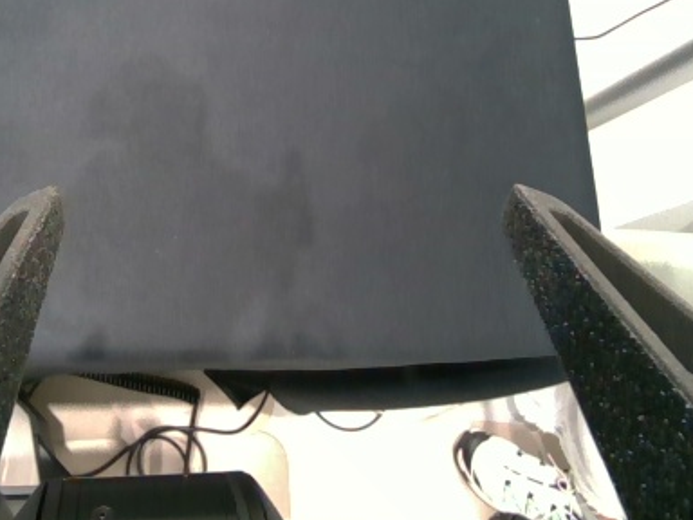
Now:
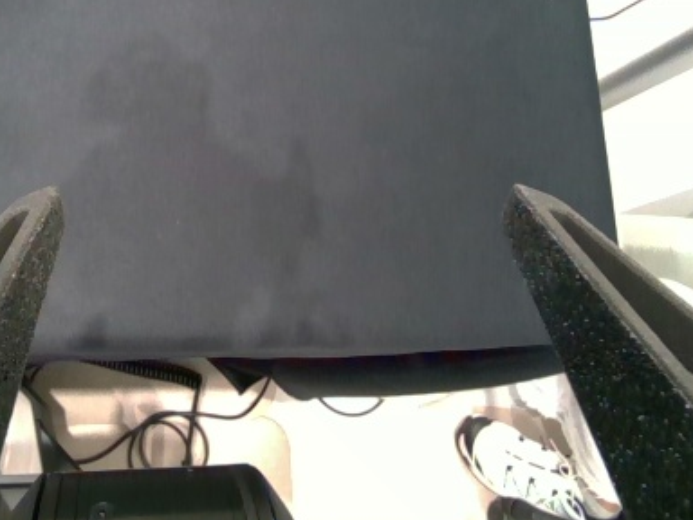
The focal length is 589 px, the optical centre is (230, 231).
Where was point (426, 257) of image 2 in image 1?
[418, 271]
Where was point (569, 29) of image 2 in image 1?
[555, 49]
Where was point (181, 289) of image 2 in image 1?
[179, 303]
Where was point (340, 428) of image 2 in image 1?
[338, 443]
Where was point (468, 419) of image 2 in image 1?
[466, 434]
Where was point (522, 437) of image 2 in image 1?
[520, 452]
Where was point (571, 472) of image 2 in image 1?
[569, 487]
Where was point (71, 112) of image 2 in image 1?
[72, 131]
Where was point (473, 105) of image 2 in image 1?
[463, 123]
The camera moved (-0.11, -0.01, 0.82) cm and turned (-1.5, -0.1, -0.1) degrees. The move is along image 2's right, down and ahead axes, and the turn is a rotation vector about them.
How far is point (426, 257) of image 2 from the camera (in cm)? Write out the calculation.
Match in image 1: (418, 271)
Lens distortion: small
Corrected for the turn = (418, 271) rotated by (1.5, 0.1, 0.1) degrees = (419, 256)
Parallax in x = 419 - 426 = -7 px, too small to triangulate
Depth ≈ 31.9 cm
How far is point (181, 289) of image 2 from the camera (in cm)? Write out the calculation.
Match in image 1: (179, 303)
Lens distortion: small
Corrected for the turn = (179, 303) rotated by (1.5, 0.1, 0.1) degrees = (180, 287)
Parallax in y = 287 - 289 = -2 px, too small to triangulate
Depth ≈ 29.0 cm
